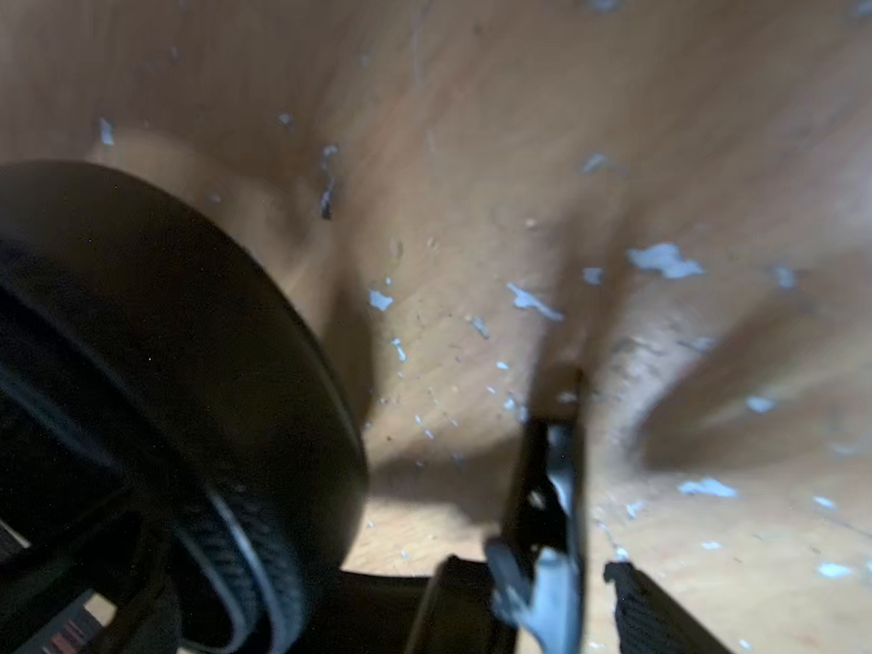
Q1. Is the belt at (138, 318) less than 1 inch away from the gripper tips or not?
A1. no

